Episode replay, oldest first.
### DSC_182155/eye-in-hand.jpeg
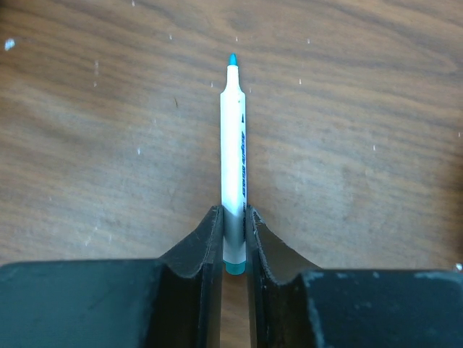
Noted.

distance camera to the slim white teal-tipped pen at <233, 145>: 14.2 centimeters.
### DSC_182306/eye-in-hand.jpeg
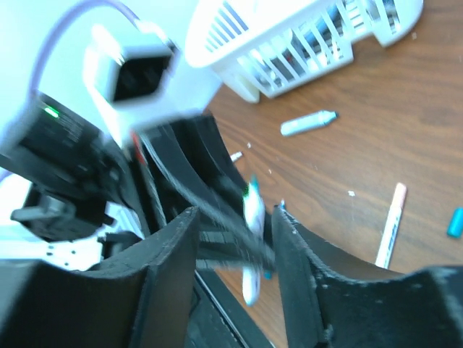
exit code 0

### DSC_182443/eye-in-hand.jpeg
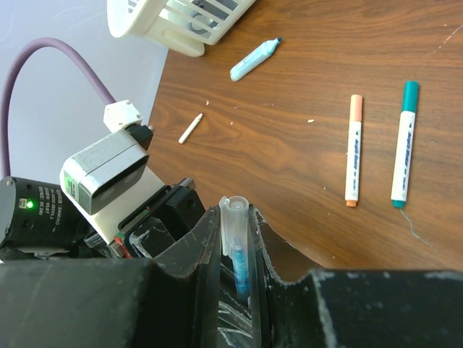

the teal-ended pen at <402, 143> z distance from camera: 27.0 centimeters.
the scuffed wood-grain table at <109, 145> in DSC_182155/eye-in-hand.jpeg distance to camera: 15.0 centimeters.
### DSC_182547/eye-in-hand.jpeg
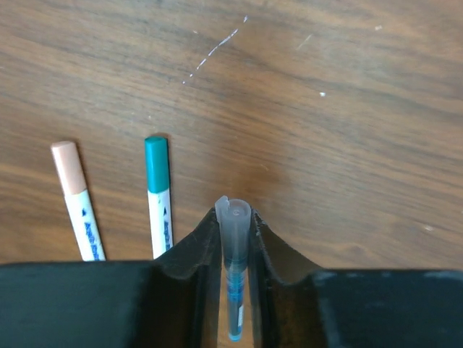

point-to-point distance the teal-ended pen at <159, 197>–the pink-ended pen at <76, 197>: 5.2 centimeters.
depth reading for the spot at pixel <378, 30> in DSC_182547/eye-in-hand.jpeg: 13.1 centimeters.
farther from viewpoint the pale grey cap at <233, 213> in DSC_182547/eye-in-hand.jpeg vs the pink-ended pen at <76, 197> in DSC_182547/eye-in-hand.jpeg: The pink-ended pen.
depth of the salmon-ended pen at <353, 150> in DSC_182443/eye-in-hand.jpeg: 30.5 centimeters.
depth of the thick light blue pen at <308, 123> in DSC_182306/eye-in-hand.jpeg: 47.5 centimeters.
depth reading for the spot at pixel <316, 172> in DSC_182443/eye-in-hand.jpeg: 34.5 centimeters.
